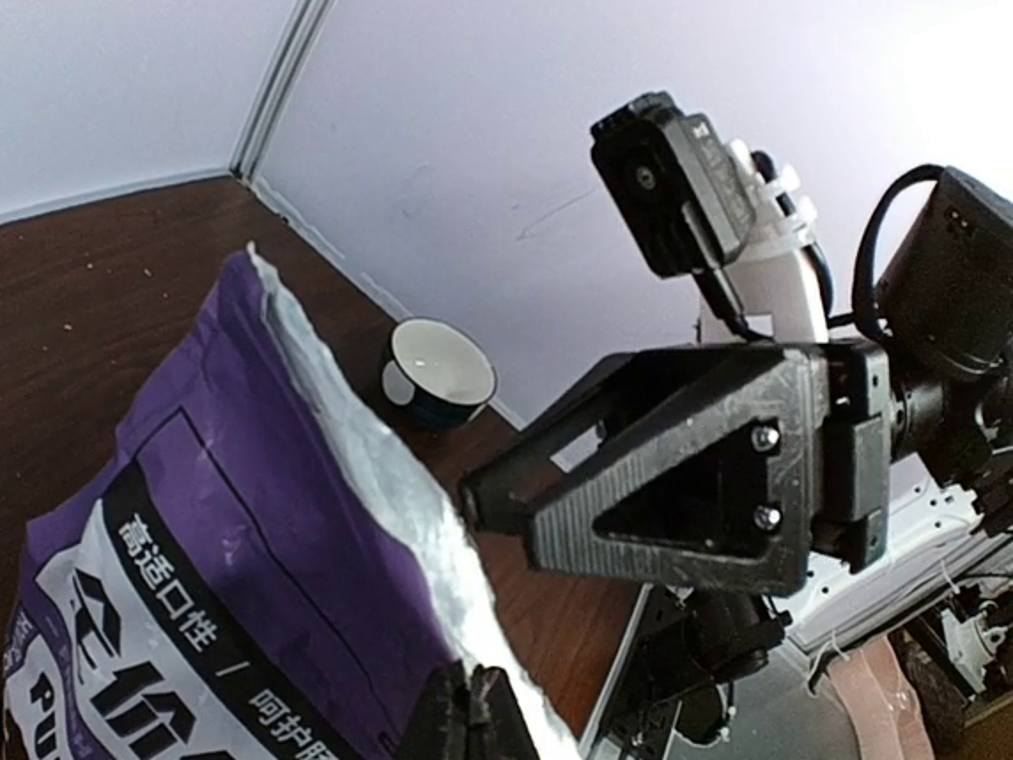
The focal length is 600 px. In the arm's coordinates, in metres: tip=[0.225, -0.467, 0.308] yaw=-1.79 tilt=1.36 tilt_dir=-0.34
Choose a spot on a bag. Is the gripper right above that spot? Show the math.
Bag: pixel (239, 610)
Going straight down, the gripper lands at: (373, 751)
Offset right in the image ≈ -0.038 m
Offset up in the image ≈ 0.023 m
Image right, in the arm's axes = (cos(yaw), sin(yaw)) = (cos(-1.79), sin(-1.79)) = (-0.217, -0.976)
Image up, in the arm's axes = (-sin(yaw), cos(yaw)) = (0.976, -0.217)
Move = offset right · image right + offset up · image up = -0.038 · (-0.217, -0.976) + 0.023 · (0.976, -0.217) = (0.031, 0.032) m
Target = tip + move = (0.225, -0.467) + (0.031, 0.032) = (0.256, -0.435) m
Distance to move = √(0.031² + 0.032²) = 0.045 m
Lined up (within 0.02 m)? 0.045 ≥ 0.02, so no
